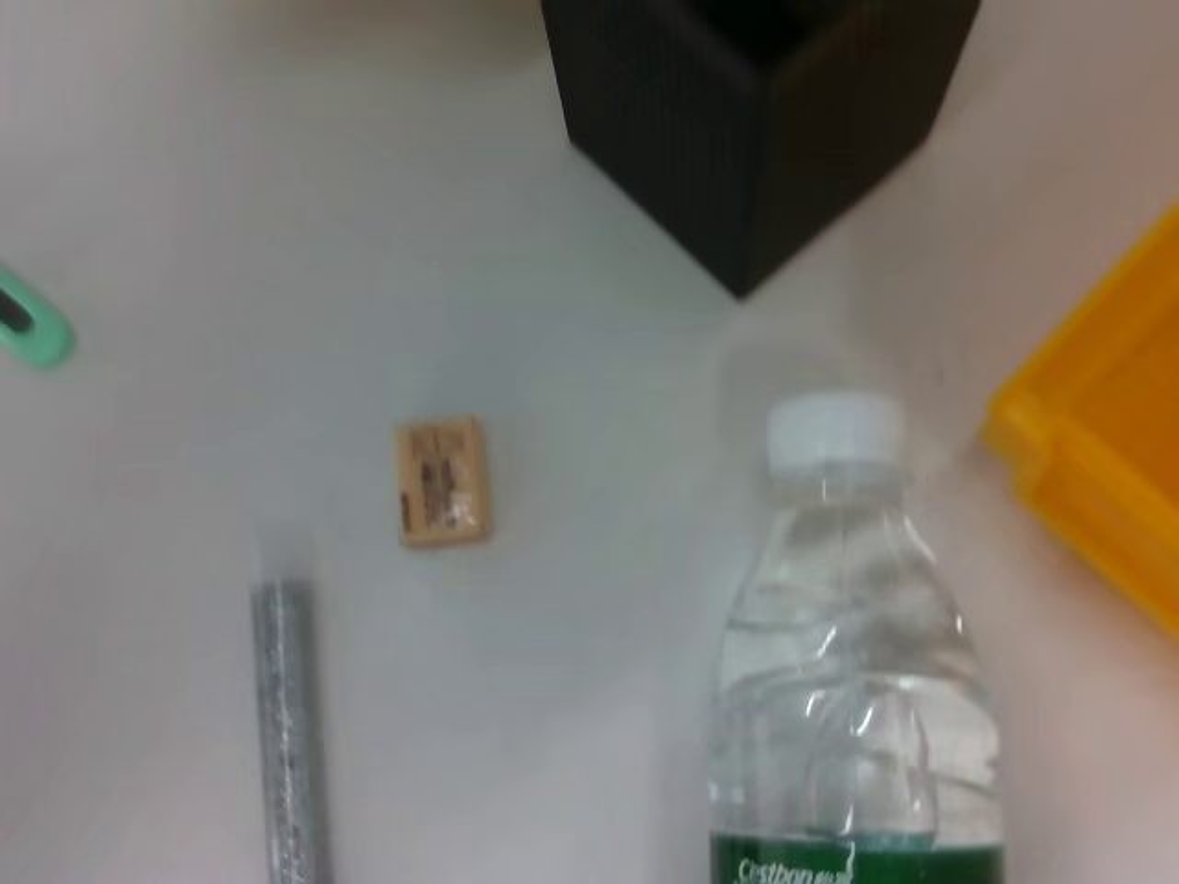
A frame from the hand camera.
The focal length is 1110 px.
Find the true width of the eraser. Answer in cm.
Around 2.3 centimeters across.
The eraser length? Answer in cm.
close to 3.2 centimeters
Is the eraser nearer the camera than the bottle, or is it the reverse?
The bottle sits closer.
